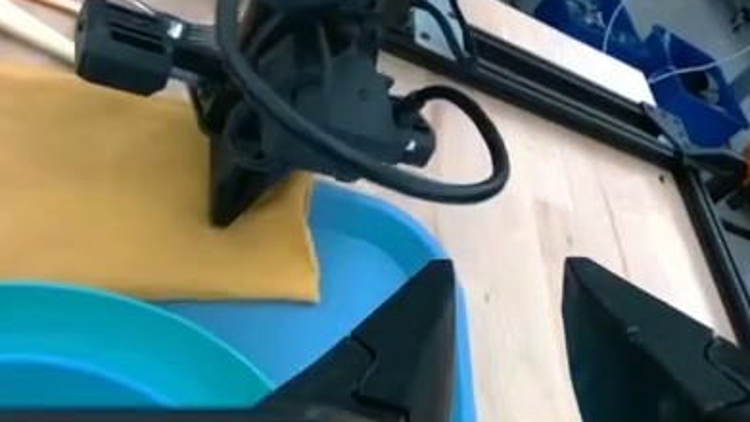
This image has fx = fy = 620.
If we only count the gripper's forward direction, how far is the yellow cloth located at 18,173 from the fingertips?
0.19 metres
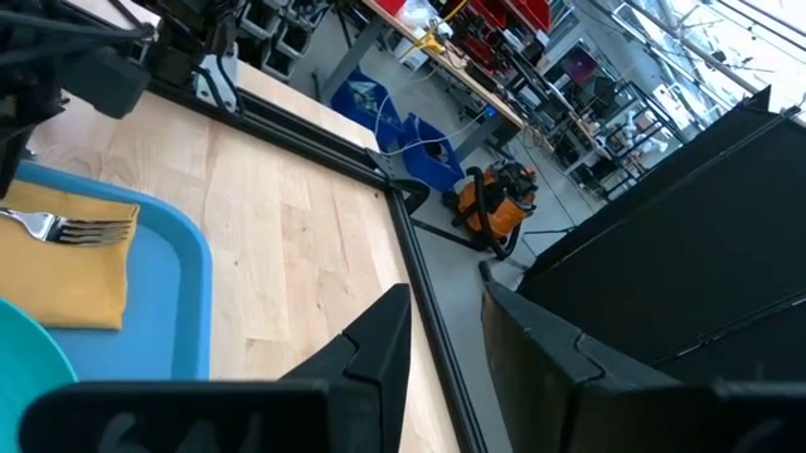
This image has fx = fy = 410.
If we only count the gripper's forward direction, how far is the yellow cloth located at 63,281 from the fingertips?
0.17 metres
